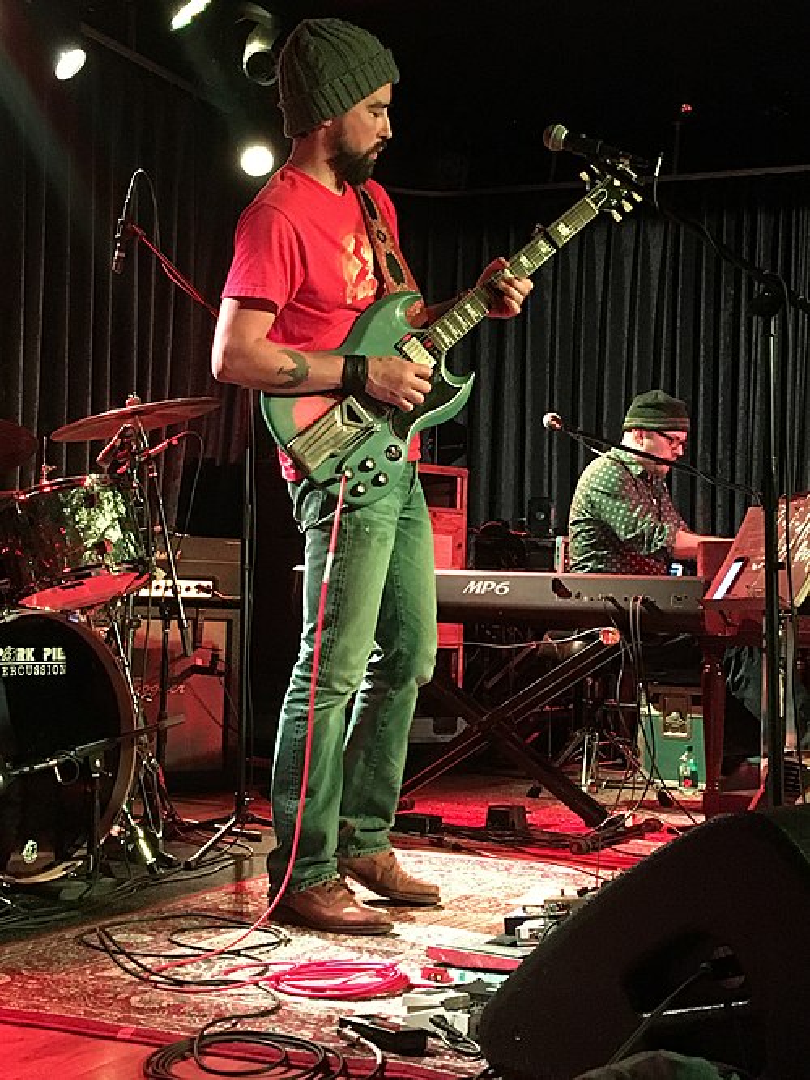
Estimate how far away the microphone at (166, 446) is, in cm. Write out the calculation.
Edges: (140, 459), (189, 432)
Real size across the view: about 15.4 cm
Size in pixels = sqrt((189 - 140)^2 + (459 - 432)^2) = 56 px
Focal length: about 1390 px
Distance from the camera = focal length * real size / size in pixels = 1390 * 15.4 / 56 = 382.2 cm
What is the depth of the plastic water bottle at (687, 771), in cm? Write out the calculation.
Edges: (688, 746), (689, 790)
Real size across the view: about 18.2 cm
Size in pixels = sqrt((689 - 688)^2 + (790 - 746)^2) = 44 px
Distance from the camera = focal length * real size / size in pixels = 1390 * 18.2 / 44 = 575.0 cm
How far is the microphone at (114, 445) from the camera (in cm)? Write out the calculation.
Edges: (129, 425), (99, 467)
Real size across the view: about 14.4 cm
Size in pixels = sqrt((129 - 99)^2 + (467 - 425)^2) = 52 px
Distance from the camera = focal length * real size / size in pixels = 1390 * 14.4 / 52 = 384.9 cm
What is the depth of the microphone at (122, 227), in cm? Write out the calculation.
Edges: (131, 180), (115, 273)
Real size across the view: about 27.1 cm
Size in pixels = sqrt((131 - 115)^2 + (273 - 180)^2) = 94 px
Distance from the camera = focal length * real size / size in pixels = 1390 * 27.1 / 94 = 400.7 cm
